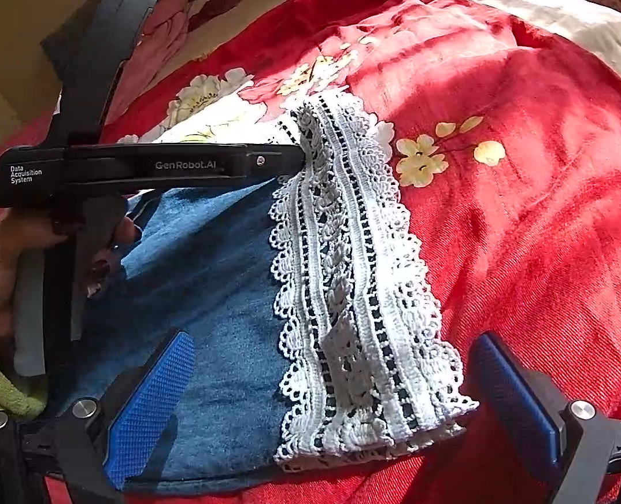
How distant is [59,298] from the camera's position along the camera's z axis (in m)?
0.159

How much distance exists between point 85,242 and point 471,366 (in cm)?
18.4

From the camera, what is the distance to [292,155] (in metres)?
0.188

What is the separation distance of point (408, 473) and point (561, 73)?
255mm

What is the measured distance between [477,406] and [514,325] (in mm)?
31

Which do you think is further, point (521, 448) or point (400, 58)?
point (400, 58)

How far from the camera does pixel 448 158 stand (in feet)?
0.555

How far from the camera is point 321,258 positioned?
15.6 cm

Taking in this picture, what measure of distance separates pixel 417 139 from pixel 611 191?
114 mm

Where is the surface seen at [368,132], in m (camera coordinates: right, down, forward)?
(0.032, -0.066, 0.188)

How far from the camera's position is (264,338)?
156 mm

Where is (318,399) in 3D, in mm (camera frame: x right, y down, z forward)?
(2, 55, 123)

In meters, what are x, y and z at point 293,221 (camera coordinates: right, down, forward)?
(-0.009, -0.016, 0.178)

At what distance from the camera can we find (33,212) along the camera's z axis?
0.125m

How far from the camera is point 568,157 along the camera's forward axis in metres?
0.136

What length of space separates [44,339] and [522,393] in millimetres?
224

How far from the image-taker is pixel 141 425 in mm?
79

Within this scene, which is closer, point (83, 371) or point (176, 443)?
point (176, 443)

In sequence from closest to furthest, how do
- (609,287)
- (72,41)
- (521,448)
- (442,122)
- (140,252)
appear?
1. (521,448)
2. (609,287)
3. (442,122)
4. (140,252)
5. (72,41)

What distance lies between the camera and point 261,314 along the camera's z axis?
0.163 metres

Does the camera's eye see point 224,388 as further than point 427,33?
No

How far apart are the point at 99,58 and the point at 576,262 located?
8.47 inches

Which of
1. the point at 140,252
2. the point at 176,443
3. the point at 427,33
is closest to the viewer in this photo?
the point at 176,443
